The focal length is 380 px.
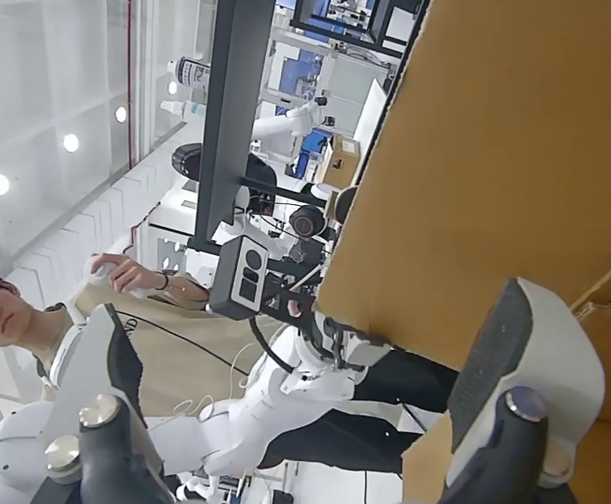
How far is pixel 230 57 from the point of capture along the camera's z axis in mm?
563

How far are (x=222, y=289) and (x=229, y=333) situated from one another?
23.86 inches

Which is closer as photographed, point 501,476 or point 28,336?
point 501,476

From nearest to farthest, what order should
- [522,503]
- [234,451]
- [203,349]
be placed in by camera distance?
[522,503]
[234,451]
[203,349]

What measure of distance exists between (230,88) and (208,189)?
17.5 cm

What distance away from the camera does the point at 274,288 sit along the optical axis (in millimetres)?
335

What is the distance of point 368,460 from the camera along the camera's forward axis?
0.857m

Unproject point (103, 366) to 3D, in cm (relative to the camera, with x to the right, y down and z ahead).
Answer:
(-5.1, 2.9, 9.5)

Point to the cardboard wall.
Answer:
(573,87)

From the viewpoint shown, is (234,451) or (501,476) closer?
(501,476)

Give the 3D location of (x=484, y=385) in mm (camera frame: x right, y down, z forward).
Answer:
(42, 32, 88)

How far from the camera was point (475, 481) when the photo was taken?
0.210ft

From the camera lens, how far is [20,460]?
1.464 ft

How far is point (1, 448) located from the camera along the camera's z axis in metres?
0.450

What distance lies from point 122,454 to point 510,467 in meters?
0.072

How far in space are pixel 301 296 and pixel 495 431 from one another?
0.288 metres

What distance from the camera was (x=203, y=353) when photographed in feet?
2.768

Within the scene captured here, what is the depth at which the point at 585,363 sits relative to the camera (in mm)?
75
